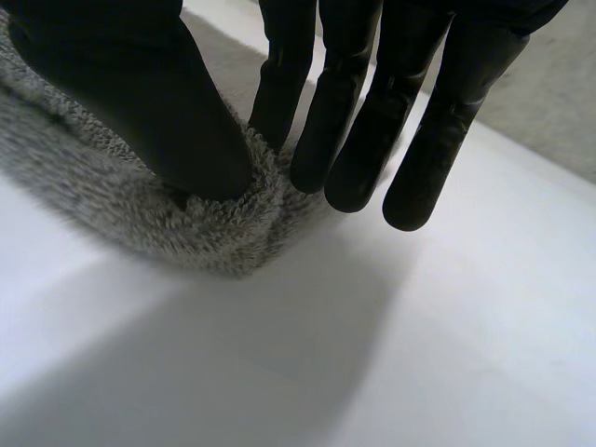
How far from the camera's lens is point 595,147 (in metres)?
0.54

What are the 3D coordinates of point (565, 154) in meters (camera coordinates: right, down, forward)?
(0.416, -0.102, 0.557)

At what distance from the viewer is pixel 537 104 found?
0.56 metres

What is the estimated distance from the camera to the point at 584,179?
55.1 cm

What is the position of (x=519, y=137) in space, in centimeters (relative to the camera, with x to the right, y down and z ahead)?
(35.9, -13.3, 58.2)

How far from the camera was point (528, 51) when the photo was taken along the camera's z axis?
0.54 meters

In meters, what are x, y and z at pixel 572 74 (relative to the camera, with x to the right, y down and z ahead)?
(0.399, -0.211, 0.522)

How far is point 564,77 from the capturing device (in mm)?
528

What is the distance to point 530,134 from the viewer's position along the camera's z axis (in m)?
0.57

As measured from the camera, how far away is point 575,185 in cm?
52.1

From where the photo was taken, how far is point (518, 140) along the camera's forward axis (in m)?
0.58

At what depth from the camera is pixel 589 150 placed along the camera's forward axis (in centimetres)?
54.0
